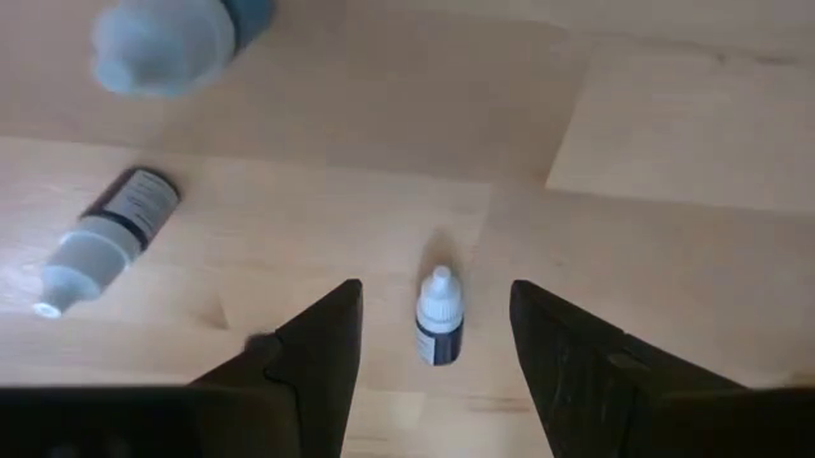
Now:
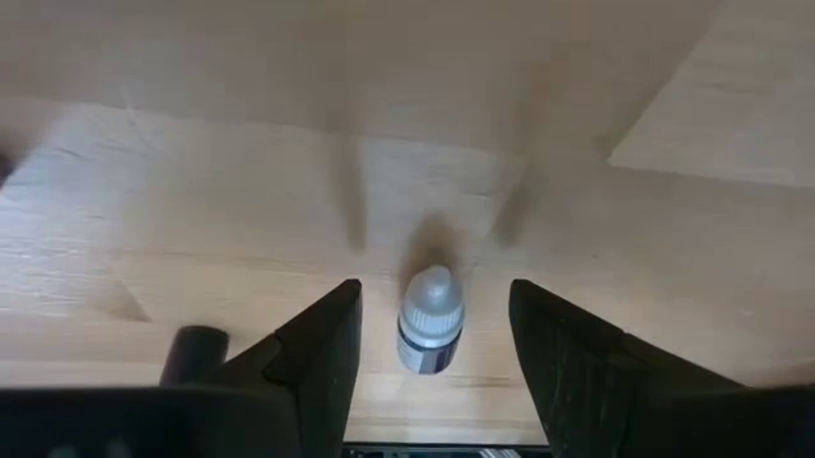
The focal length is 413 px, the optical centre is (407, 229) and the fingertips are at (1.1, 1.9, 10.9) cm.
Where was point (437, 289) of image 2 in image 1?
[440, 281]
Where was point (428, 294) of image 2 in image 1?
[435, 285]
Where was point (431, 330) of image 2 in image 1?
[438, 315]
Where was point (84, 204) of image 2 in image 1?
[204, 228]
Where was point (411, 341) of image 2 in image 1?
[424, 328]
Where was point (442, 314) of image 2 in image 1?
[446, 301]
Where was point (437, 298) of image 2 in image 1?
[441, 288]
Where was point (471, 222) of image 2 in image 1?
[464, 235]
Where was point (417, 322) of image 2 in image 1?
[427, 310]
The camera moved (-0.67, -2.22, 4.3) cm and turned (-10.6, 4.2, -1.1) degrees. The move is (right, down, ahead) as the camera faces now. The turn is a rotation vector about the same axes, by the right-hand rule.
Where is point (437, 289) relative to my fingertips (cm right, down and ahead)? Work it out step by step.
In image 1: (440, 281)
Lens distortion: small
Without the rotation = (440, 281) rotated by (10.6, -4.2, 1.1) degrees = (409, 205)
Disparity in y = 205 − 289 = -84 px
Pixels from centre = 205 − 229 = -24 px
Depth = (focal length × move down − pixels from centre × move ahead) / disparity = (413 × (-2.22) − (-24) × 4.3) / (-84) = (-916.86 − (-103.2)) / (-84) = -813.66 / (-84) = 9.7 cm
Right of the camera = (x − centre x) × depth / focal length = (437 − 407) × 9.7 / 413 = 0.7 cm
Down from the camera = (y − centre y) × depth / focal length = (289 − 229) × 9.7 / 413 = 1.4 cm
From the fingertips = (right, down, depth) − fingertips = (0.7, 1.4, 9.7) − (1.1, 1.9, 10.9) = (-0.4, -0.5, -1.2) cm
Between the fingers? yes
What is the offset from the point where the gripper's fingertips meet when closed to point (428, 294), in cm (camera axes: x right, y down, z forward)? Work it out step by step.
In image 1: (435, 285)
Lens distortion: small
Without the rotation = (435, 285) rotated by (10.6, -4.2, 1.1) degrees = (404, 208)
Disparity in y = 208 − 294 = -86 px
Pixels from centre = 208 − 229 = -21 px
Depth = (focal length × move down − pixels from centre × move ahead) / disparity = (413 × (-2.22) − (-21) × 4.3) / (-86) = (-916.86 − (-90.3)) / (-86) = -826.56 / (-86) = 9.6 cm
Right of the camera = (x − centre x) × depth / focal length = (428 − 407) × 9.6 / 413 = 0.5 cm
Down from the camera = (y − centre y) × depth / focal length = (294 − 229) × 9.6 / 413 = 1.5 cm
From the fingertips = (right, down, depth) − fingertips = (0.5, 1.5, 9.6) − (1.1, 1.9, 10.9) = (-0.6, -0.4, -1.3) cm
Between the fingers? yes
